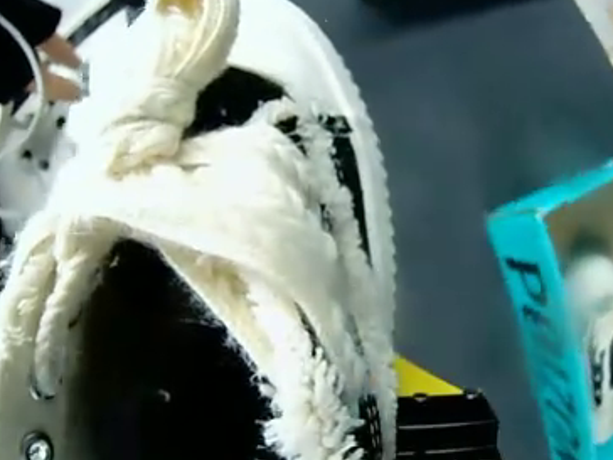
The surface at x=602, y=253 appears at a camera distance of 13.7 in.
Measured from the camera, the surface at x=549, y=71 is 14.6 in away.
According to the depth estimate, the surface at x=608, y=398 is 10.8 in from the camera.
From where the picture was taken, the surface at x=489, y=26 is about 15.3 in away.
